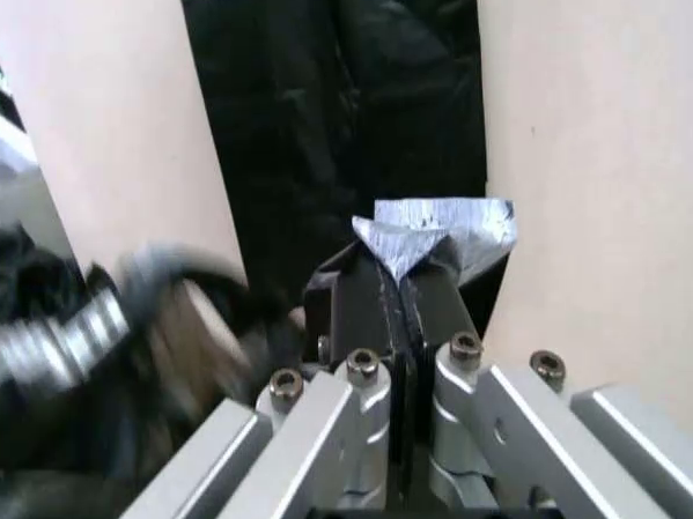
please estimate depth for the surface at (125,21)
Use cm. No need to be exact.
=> 51 cm.
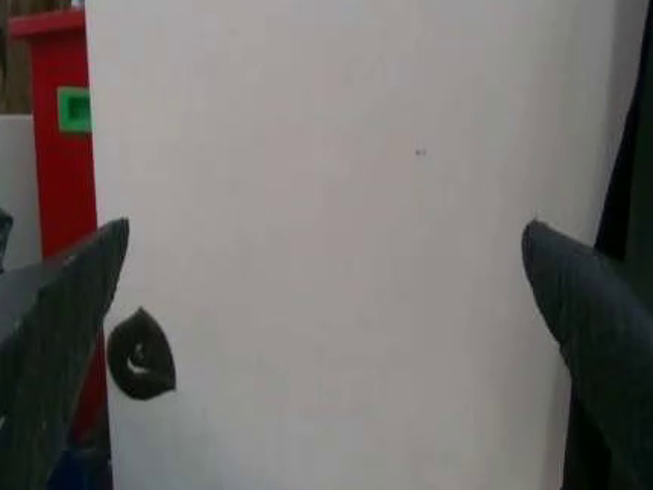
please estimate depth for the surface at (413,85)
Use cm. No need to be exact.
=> 37 cm.
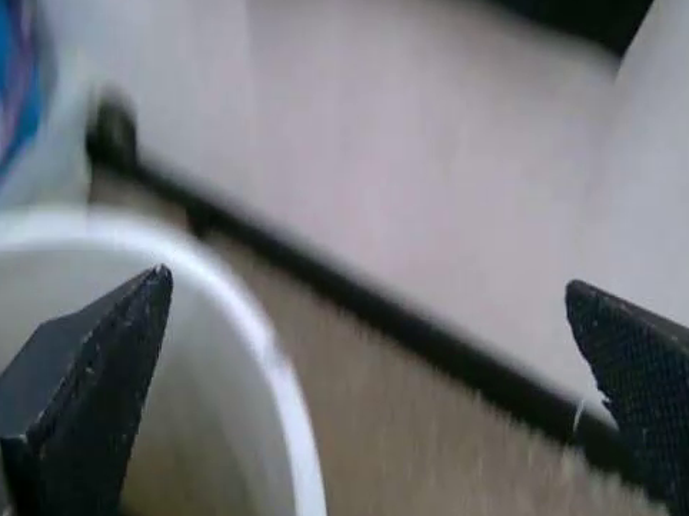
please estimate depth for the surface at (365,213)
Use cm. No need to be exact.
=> 47 cm.
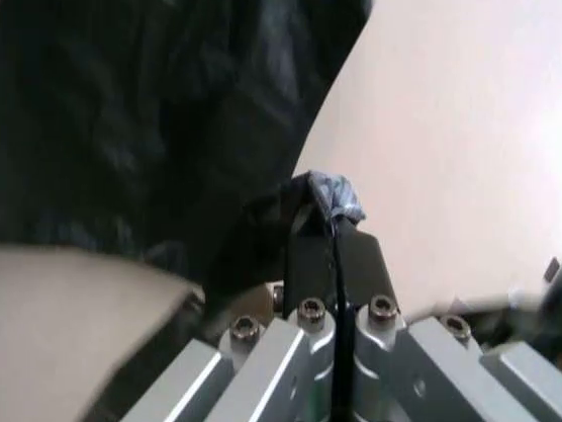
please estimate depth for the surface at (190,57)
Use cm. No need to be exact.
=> 34 cm.
